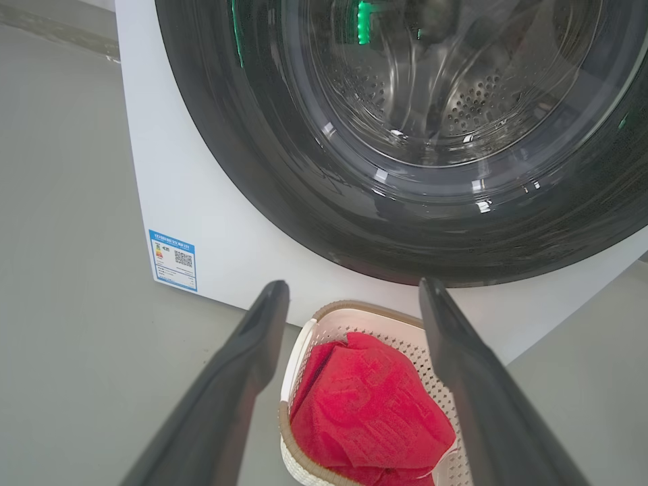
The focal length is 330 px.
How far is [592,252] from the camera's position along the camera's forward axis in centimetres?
29.8

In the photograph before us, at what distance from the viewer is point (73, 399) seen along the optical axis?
40.0 centimetres

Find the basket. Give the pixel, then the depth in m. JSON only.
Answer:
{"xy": [354, 314], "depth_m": 0.463}

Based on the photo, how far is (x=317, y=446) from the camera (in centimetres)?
38.0

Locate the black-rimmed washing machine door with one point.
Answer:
[298, 188]

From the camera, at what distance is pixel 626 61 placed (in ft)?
0.795

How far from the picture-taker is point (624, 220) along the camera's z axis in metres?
0.281

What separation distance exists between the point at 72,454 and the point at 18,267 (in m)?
0.284

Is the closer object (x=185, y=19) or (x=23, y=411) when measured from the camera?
(x=185, y=19)

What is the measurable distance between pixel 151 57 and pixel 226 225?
0.193m

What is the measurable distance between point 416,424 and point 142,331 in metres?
0.399

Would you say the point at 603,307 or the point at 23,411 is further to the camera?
the point at 603,307

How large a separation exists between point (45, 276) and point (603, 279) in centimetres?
74.5

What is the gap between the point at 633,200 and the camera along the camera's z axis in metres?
0.275

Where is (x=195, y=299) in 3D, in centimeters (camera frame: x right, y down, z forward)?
(-20.6, 9.1, 53.7)

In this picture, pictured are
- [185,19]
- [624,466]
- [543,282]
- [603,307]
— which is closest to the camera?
[185,19]

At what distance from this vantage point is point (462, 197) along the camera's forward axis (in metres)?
0.339

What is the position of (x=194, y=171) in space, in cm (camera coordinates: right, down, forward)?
(-14.9, -8.3, 39.0)

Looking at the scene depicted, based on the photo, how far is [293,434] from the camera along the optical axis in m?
0.409
